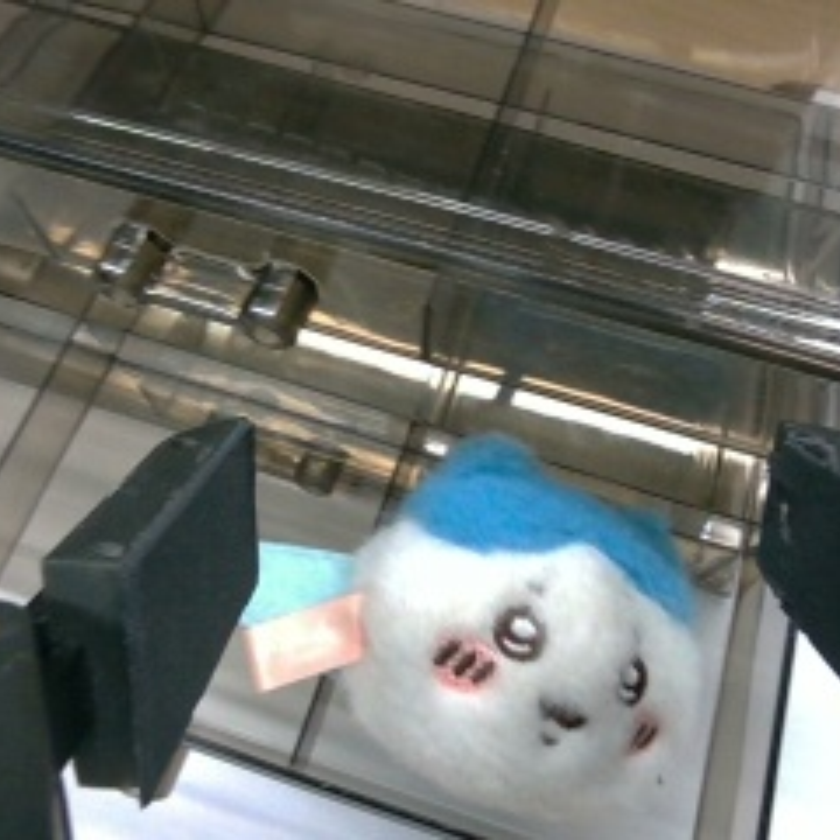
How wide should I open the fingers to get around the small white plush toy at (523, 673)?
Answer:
I'd say 2.2 in.
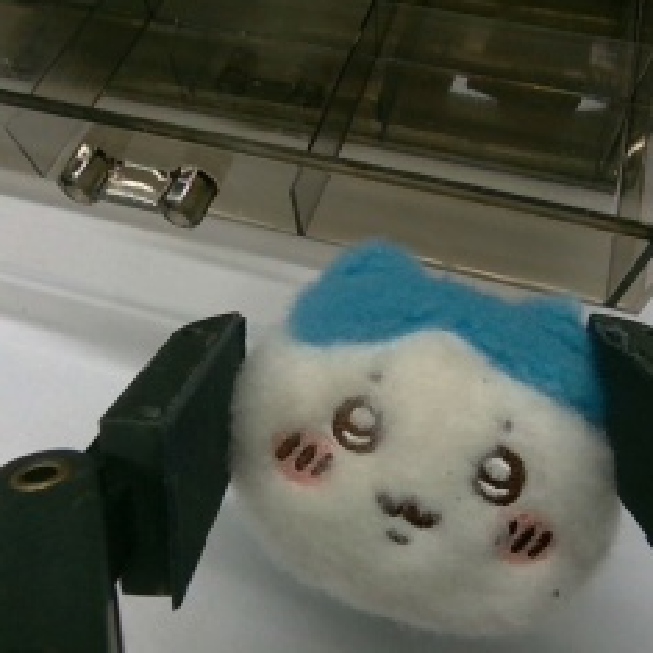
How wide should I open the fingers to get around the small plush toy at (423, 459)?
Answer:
I'd say 2.1 in.
